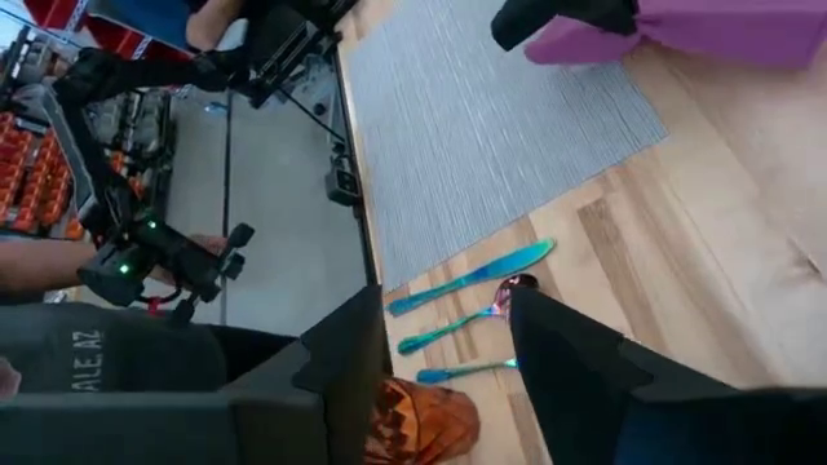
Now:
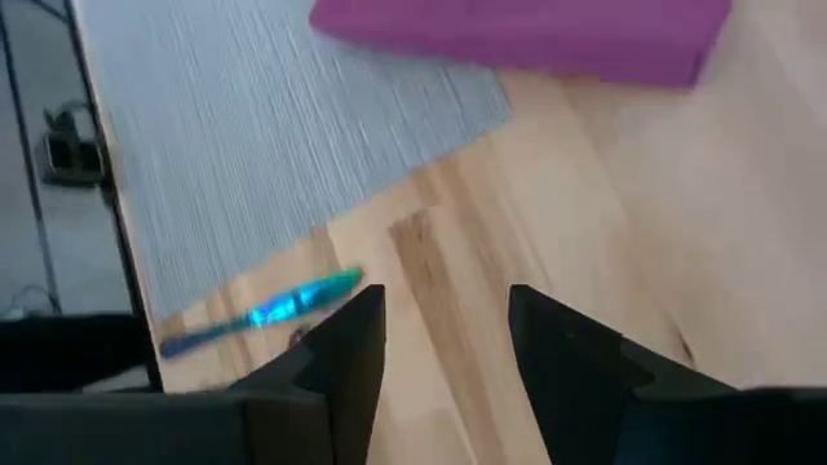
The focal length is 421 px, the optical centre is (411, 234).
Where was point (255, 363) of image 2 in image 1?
[465, 311]
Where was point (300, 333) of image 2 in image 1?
[505, 285]
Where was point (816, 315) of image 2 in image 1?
out of view
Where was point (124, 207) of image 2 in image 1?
[370, 216]
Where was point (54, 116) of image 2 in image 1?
[334, 159]
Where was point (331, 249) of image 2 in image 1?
[531, 228]
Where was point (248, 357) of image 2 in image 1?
[460, 307]
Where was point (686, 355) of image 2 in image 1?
[814, 274]
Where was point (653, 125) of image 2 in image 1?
[773, 129]
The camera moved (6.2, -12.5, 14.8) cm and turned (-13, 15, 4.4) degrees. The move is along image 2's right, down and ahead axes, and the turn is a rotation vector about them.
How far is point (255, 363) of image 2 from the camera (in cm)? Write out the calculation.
Same point in image 1: (465, 311)
Lens distortion: small
Corrected for the turn = (465, 311) rotated by (13, -15, -4.4) degrees = (356, 214)
Disparity in y = 214 - 363 = -149 px
Pixels from centre = 214 - 234 = -20 px
Depth = (focal length · move down - pixels from centre · move ahead) / disparity = (421 · (-12.5) - (-20) · 14.8) / (-149) = (-5262.5 - (-296)) / (-149) = -4966.5 / (-149) = 33.3 cm
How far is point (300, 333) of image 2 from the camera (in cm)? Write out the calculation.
Same point in image 1: (505, 285)
Lens distortion: small
Corrected for the turn = (505, 285) rotated by (13, -15, -4.4) degrees = (393, 186)
Disparity in y = 186 - 333 = -147 px
Pixels from centre = 186 - 234 = -48 px
Depth = (focal length · move down - pixels from centre · move ahead) / disparity = (421 · (-12.5) - (-48) · 14.8) / (-147) = (-5262.5 - (-710.4)) / (-147) = -4552.1 / (-147) = 31.0 cm
